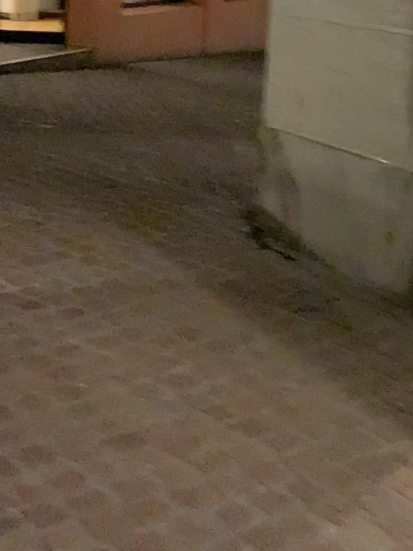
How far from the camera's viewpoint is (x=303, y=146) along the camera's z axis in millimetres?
4068

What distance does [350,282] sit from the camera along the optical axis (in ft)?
12.8

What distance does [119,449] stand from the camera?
2.72 m

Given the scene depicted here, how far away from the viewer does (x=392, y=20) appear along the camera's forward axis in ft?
11.9

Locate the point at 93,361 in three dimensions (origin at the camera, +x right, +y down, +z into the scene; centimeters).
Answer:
(-32, 24, 318)

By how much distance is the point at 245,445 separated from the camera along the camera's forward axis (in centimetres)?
278

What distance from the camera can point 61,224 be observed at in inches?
166

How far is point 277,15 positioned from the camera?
399 centimetres

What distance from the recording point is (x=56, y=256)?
12.9ft

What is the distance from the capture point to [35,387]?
300 centimetres
